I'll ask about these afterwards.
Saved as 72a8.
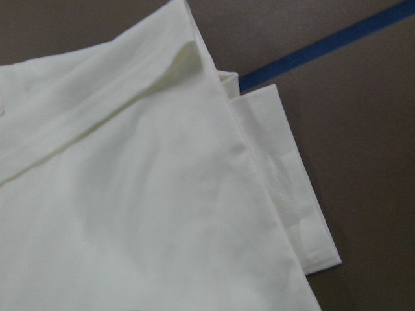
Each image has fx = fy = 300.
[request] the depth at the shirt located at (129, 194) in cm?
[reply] 21.0 cm
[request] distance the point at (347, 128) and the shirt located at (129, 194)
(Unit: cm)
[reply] 14.8 cm
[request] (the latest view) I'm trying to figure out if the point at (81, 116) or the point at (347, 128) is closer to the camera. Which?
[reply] The point at (347, 128)
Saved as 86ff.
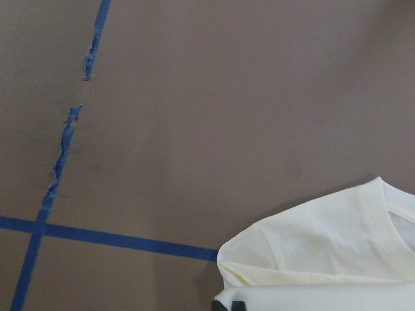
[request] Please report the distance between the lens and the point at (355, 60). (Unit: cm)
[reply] 33.2 cm
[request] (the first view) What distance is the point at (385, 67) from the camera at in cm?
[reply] 17.6 cm
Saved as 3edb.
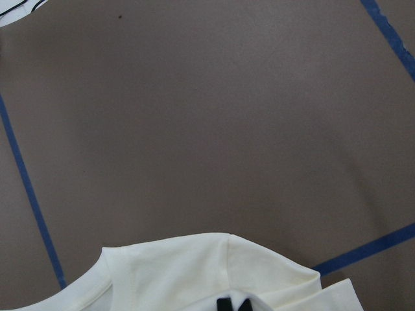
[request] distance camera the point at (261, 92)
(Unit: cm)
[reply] 28.7 cm
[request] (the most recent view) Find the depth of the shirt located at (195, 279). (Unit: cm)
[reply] 28.2 cm
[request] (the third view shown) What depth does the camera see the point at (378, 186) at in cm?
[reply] 25.2 cm
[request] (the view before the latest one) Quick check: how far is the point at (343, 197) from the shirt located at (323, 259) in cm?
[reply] 6.2 cm
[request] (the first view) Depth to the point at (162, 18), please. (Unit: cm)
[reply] 20.4 cm
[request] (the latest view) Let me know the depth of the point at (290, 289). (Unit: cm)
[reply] 25.5 cm
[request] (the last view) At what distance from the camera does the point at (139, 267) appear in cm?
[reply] 29.7 cm
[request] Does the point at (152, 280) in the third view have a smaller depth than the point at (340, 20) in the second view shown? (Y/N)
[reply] Y
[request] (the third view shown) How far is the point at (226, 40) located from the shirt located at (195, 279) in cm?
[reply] 23.4 cm
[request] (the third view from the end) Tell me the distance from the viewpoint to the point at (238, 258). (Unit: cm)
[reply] 18.9 cm
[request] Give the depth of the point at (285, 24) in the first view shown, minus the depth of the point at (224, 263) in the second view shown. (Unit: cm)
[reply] -6.8 cm
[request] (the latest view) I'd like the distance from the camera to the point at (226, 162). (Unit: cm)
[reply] 28.9 cm
